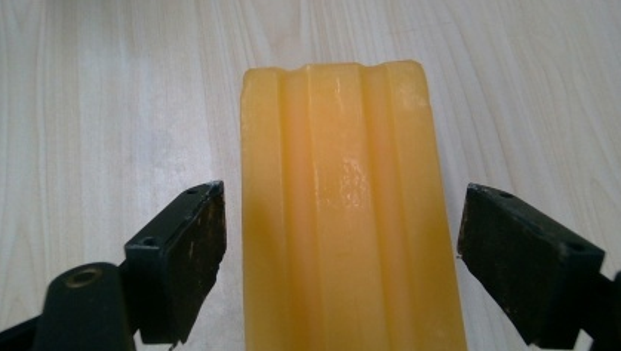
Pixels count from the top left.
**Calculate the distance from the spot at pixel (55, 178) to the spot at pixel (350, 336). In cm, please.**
20.7

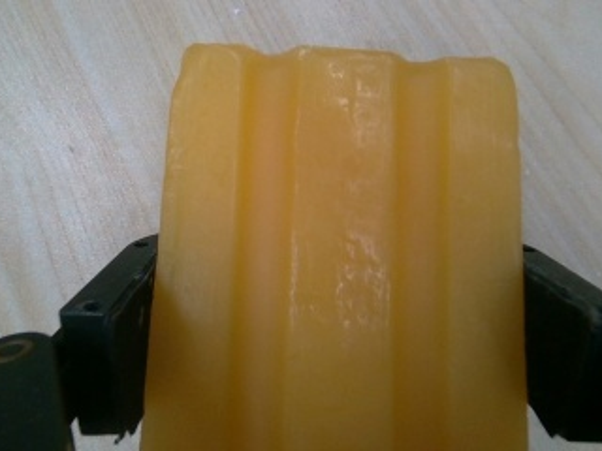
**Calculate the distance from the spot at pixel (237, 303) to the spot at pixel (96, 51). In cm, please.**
8.7

